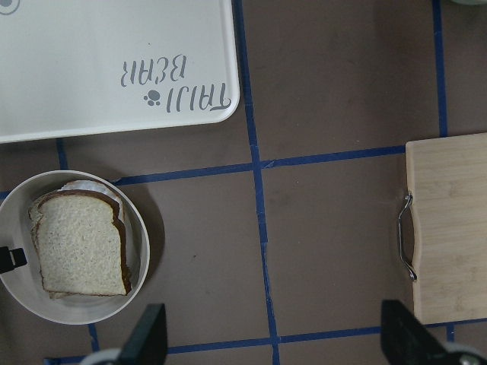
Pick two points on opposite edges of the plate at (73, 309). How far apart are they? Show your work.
True size ≈ 19.8 cm
Opposite edges: (74, 171), (74, 324)
Apparent size = 324 − 171 = 153 px
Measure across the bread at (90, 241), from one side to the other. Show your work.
True size ≈ 11.1 cm
Opposite edges: (35, 246), (125, 238)
Apparent size = √((125 − 35)² + (246 − 238)²) = 90 px
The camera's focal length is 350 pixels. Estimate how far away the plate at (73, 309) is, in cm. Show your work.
Distance from the camera = focal length × true size / apparent size = 350 × 19.8 / 153 = 45.3 cm
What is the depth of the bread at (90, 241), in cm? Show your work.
Distance from the camera = focal length × true size / apparent size = 350 × 11.1 / 90 = 43.2 cm
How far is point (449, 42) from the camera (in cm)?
42.7
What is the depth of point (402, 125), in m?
0.439
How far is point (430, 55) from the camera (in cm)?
42.9
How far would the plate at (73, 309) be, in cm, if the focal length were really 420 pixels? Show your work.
Distance from the camera = focal length × true size / apparent size = 420 × 19.8 / 153 = 54.4 cm
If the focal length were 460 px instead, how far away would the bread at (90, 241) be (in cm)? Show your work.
Distance from the camera = focal length × true size / apparent size = 460 × 11.1 / 90 = 56.7 cm
